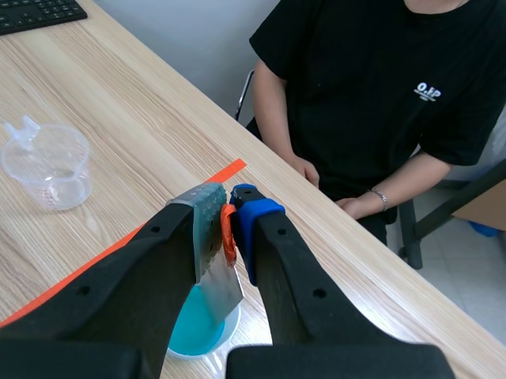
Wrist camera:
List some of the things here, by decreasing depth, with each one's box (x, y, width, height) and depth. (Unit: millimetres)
1. black chair: [235, 70, 271, 200], 1374 mm
2. cardboard box: [453, 180, 53, 51], 1091 mm
3. clear plastic measuring cup: [0, 116, 91, 94], 437 mm
4. cup with blue liquid: [168, 285, 72, 74], 369 mm

